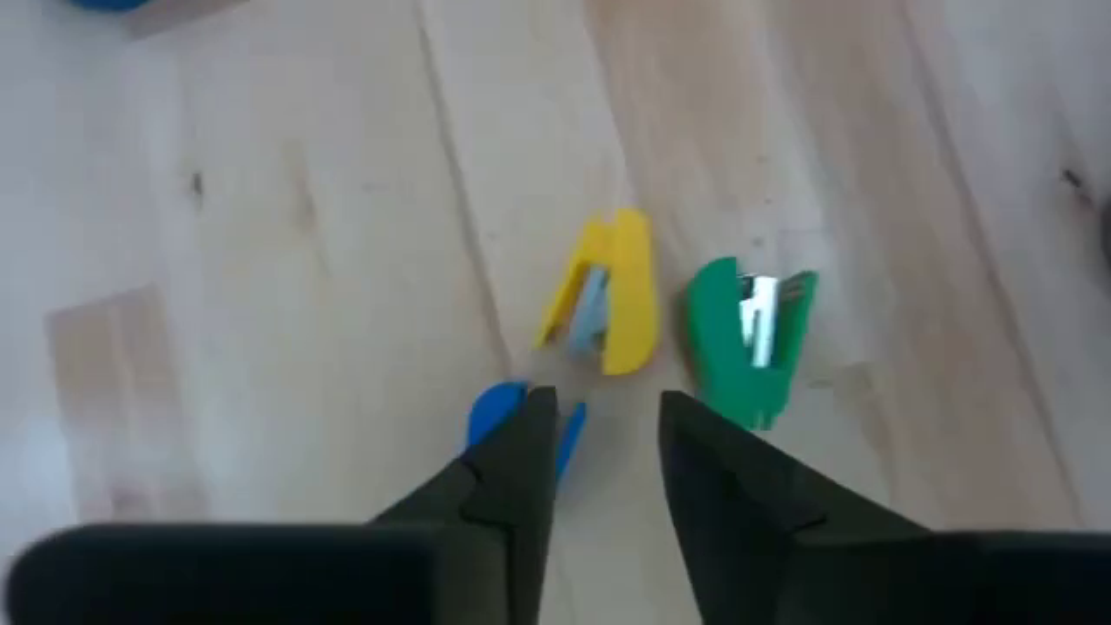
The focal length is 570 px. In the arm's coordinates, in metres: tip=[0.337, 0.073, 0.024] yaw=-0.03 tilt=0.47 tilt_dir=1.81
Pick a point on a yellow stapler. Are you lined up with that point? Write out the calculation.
Yellow stapler: at (603, 311)
Going straight down, the gripper lands at: (617, 400)
Gap right in the picture ≈ -0.003 m
Gap up in the picture ≈ 0.021 m
Picture right, in the arm's axes = (cos(yaw), sin(yaw)) = (cos(-0.03), sin(-0.03)) = (1.000, -0.030)
Picture up, in the arm's axes = (-sin(yaw), cos(yaw)) = (0.030, 1.000)
Move = gap right × picture right + gap up × picture up = -0.003 × (1.000, -0.030) + 0.021 × (0.030, 1.000) = (-0.002, 0.021) m
Goal = tip + move = (0.337, 0.073) + (-0.002, 0.021) = (0.335, 0.094) m
Distance to move = √((-0.002)² + 0.021²) = 0.021 m
Lined up (within 0.02 m)? 0.021 ≥ 0.02, so no
